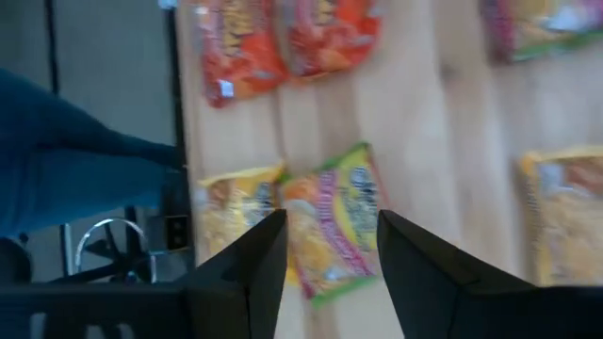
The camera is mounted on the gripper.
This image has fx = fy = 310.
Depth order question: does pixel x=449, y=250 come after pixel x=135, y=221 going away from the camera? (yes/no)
No
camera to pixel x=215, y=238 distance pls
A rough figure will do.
36 centimeters
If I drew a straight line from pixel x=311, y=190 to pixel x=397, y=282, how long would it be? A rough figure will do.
23 centimeters
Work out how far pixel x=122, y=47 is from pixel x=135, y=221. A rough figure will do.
89 centimeters
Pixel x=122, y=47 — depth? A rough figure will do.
153 centimeters
